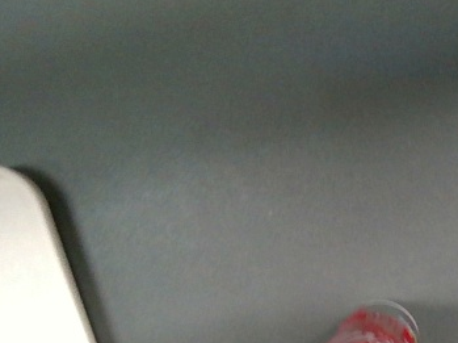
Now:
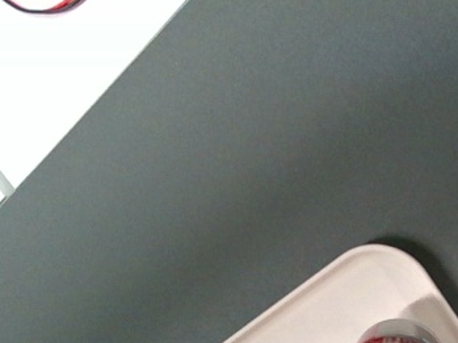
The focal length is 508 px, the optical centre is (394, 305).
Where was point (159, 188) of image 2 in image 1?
out of view
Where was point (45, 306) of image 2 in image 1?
out of view
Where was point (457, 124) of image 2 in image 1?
[90, 107]
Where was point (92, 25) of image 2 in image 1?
out of view
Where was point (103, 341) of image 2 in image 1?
out of view
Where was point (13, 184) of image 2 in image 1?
out of view
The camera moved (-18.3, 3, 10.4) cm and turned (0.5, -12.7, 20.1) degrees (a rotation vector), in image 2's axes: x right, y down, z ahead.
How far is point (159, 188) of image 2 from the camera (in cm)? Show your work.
Same point in image 1: out of view, so can't triangulate
Depth: about 30.1 cm
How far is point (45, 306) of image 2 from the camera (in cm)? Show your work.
Same point in image 1: out of view, so can't triangulate
Depth: about 34.0 cm
